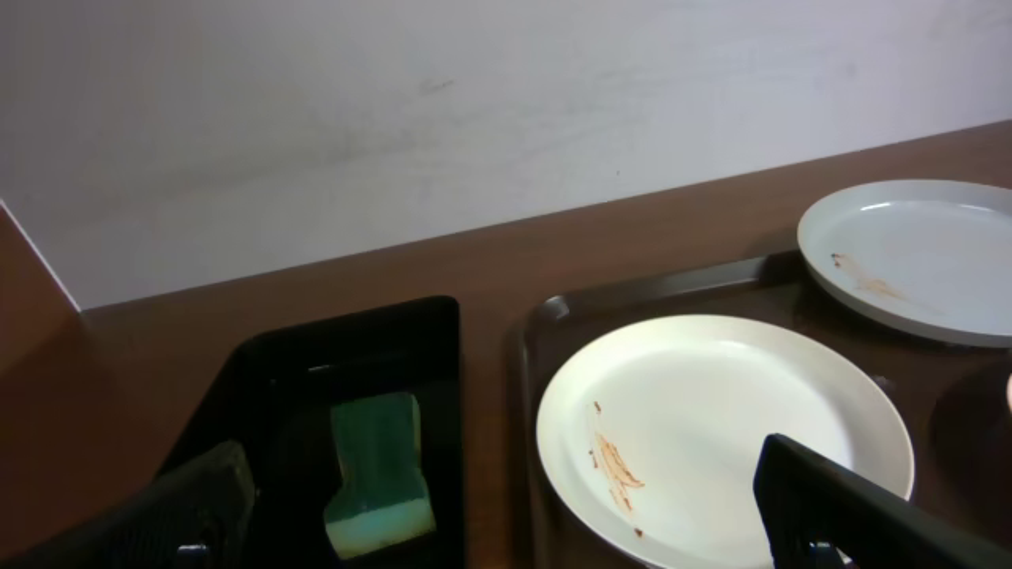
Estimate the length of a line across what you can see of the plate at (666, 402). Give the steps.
True size ≈ 18.9 cm
Edges: (538, 442), (910, 442)
Apparent size = 910 - 538 = 372 px
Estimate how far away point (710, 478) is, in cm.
27.4
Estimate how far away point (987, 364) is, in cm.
30.2
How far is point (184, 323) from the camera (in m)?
0.58
